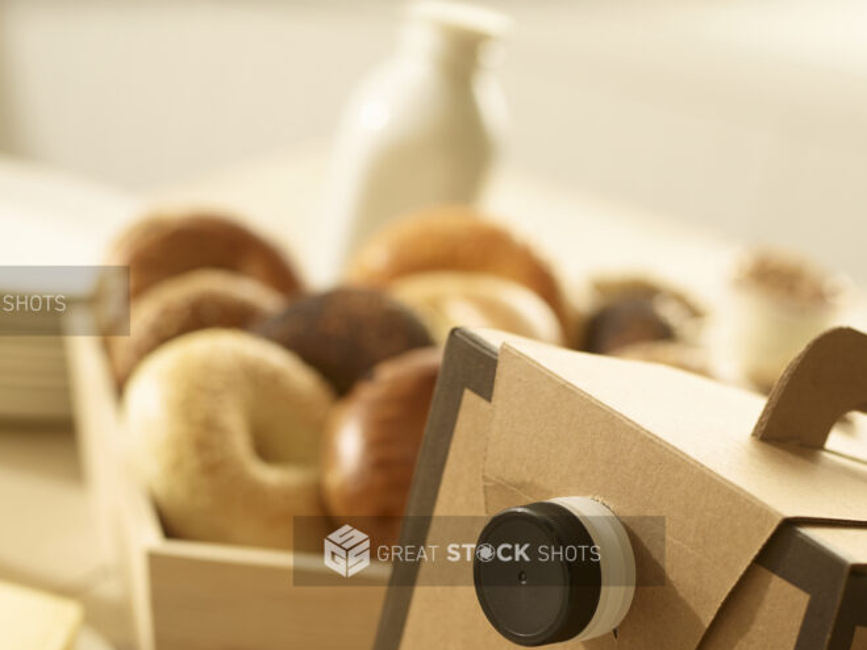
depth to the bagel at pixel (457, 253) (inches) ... 48.4
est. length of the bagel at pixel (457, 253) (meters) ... 0.111
